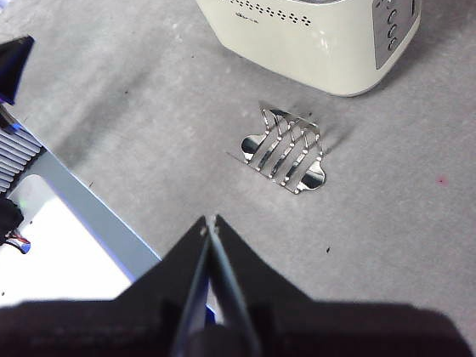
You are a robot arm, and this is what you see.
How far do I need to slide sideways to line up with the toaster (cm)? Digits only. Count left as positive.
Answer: -10.0
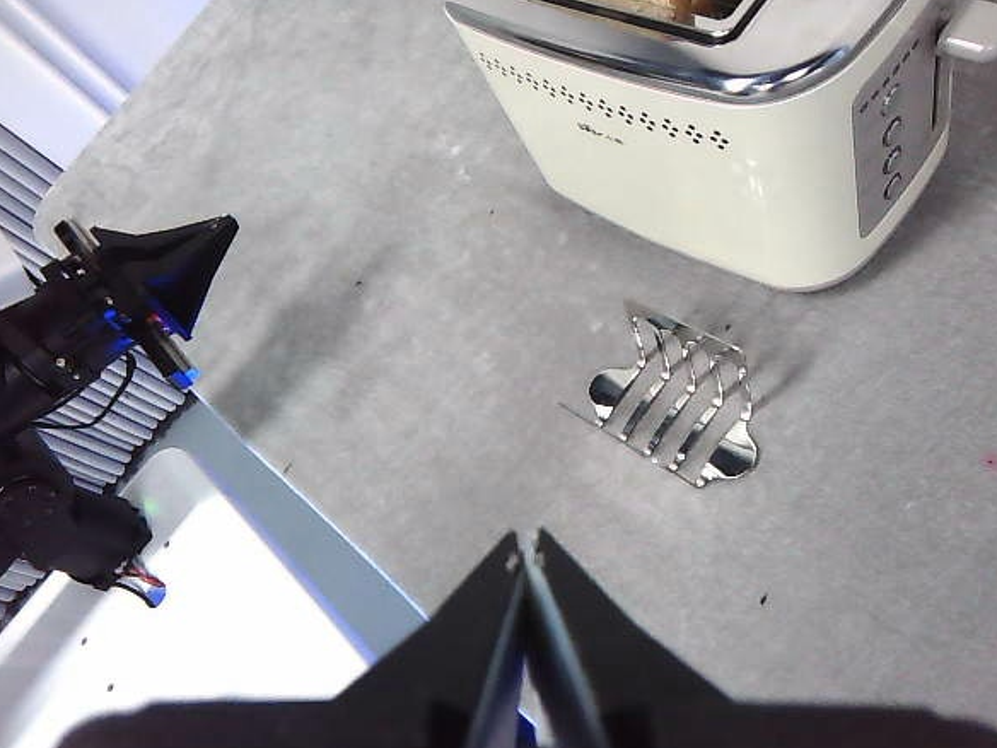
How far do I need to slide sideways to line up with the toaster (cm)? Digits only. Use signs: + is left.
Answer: -9.9
